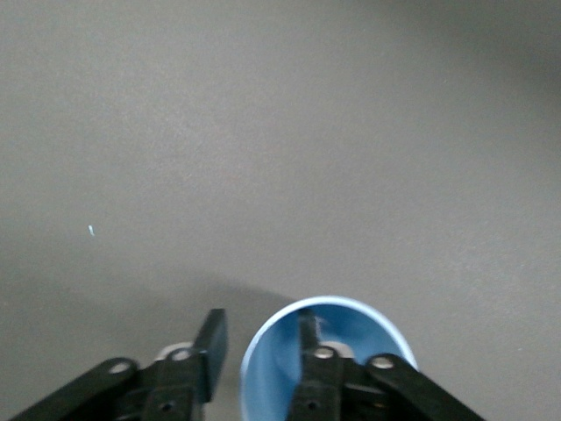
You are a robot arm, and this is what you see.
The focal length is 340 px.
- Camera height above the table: 25.7 centimeters
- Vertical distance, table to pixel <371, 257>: 0.0 centimeters
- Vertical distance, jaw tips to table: 8.6 centimeters
